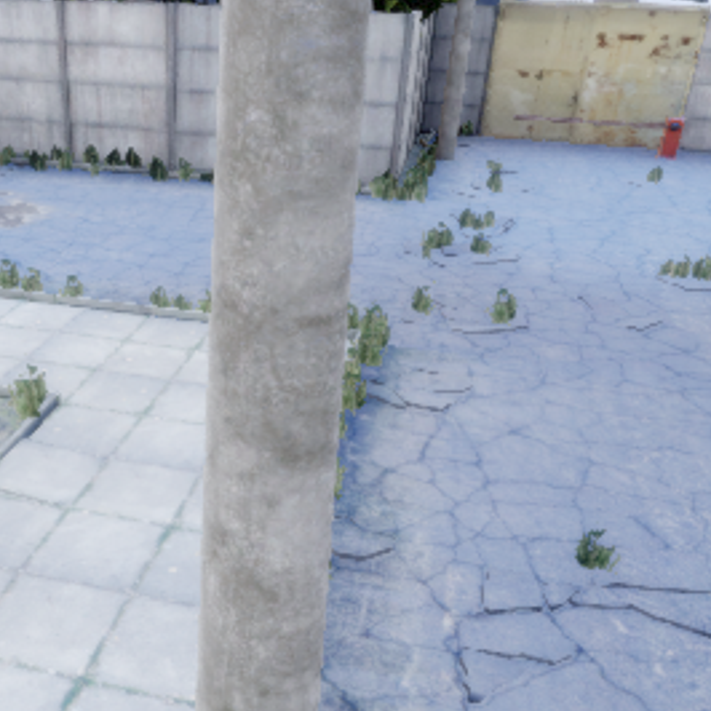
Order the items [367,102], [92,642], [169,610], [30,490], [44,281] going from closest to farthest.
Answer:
1. [92,642]
2. [169,610]
3. [30,490]
4. [44,281]
5. [367,102]

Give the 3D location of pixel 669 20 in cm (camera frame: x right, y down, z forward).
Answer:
(874, -949, 2717)

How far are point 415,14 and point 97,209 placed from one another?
27.4 ft

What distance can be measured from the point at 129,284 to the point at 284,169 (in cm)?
1171

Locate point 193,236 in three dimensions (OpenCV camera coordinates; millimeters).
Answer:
(-3164, -2221, 16276)

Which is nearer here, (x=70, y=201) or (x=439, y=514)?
(x=439, y=514)

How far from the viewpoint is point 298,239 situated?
7.96 feet

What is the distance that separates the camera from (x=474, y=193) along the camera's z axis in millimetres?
21014

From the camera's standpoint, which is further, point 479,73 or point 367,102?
point 479,73

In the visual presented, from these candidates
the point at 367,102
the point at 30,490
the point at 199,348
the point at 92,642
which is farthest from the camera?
the point at 367,102

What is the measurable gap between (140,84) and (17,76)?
10.7 feet

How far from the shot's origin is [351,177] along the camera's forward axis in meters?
2.47

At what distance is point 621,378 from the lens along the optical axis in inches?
459

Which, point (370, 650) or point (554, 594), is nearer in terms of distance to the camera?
point (370, 650)

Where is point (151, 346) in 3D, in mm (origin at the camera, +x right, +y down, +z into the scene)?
(-2803, -104, 11316)

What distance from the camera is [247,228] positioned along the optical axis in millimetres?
2425

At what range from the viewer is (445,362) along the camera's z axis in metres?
11.7

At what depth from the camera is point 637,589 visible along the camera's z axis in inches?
292

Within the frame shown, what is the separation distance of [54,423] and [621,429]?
6.44m

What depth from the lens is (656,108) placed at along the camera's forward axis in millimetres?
28061

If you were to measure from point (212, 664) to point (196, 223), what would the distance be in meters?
14.8

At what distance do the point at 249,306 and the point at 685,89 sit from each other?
2810cm

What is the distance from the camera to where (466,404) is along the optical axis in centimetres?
1051
